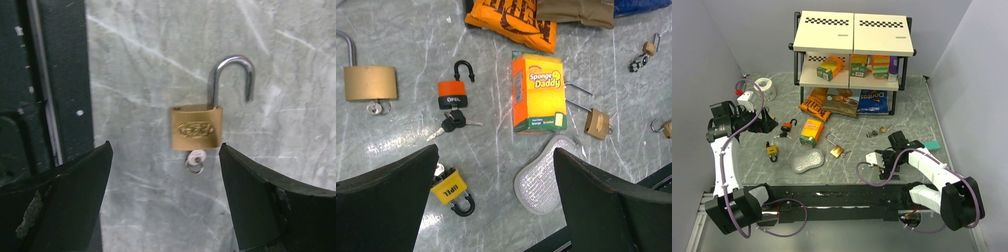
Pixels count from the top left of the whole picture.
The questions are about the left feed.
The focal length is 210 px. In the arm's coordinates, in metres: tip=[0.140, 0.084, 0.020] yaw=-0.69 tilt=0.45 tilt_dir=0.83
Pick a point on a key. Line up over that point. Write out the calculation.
Key: at (195, 159)
Going straight down, the gripper lands at: (164, 141)
Gap right in the picture ≈ 0.025 m
Gap up in the picture ≈ -0.018 m
Picture right, in the arm's axes = (cos(yaw), sin(yaw)) = (cos(-0.69), sin(-0.69)) = (0.771, -0.637)
Picture up, in the arm's axes = (-sin(yaw), cos(yaw)) = (0.637, 0.771)
Move = gap right × picture right + gap up × picture up = 0.025 × (0.771, -0.637) + (-0.018) × (0.637, 0.771) = (0.008, -0.030) m
Goal = tip + move = (0.140, 0.084) + (0.008, -0.030) = (0.148, 0.054) m
Length of the move = √(0.008² + (-0.030)²) = 0.031 m
Lined up before moving (within 0.02 m)? 0.031 ≥ 0.02, so no
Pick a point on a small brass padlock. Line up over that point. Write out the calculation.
Small brass padlock: at (196, 129)
Going straight down, the gripper lands at: (164, 141)
Gap right in the picture ≈ 0.023 m
Gap up in the picture ≈ 0.015 m
Picture right, in the arm's axes = (cos(yaw), sin(yaw)) = (cos(-0.69), sin(-0.69)) = (0.771, -0.637)
Picture up, in the arm's axes = (-sin(yaw), cos(yaw)) = (0.637, 0.771)
Move = gap right × picture right + gap up × picture up = 0.023 × (0.771, -0.637) + 0.015 × (0.637, 0.771) = (0.027, -0.003) m
Goal = tip + move = (0.140, 0.084) + (0.027, -0.003) = (0.167, 0.081) m
Length of the move = √(0.027² + (-0.003)²) = 0.027 m
Lined up before moving (within 0.02 m)? 0.027 ≥ 0.02, so no
